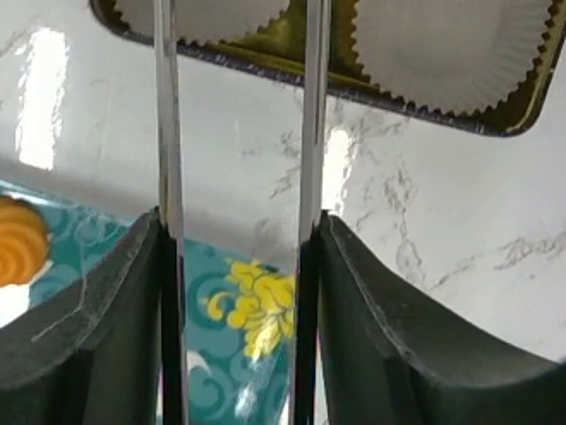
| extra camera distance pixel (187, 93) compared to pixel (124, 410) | 19.7 centimetres |
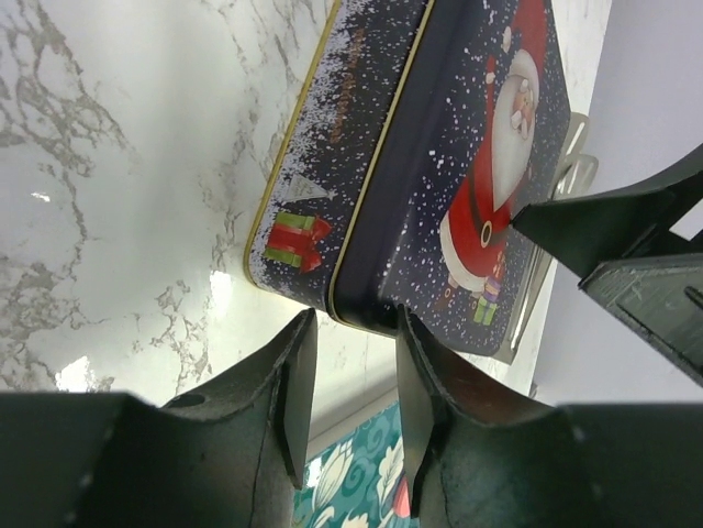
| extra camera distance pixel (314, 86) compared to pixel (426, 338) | 5.5 centimetres |
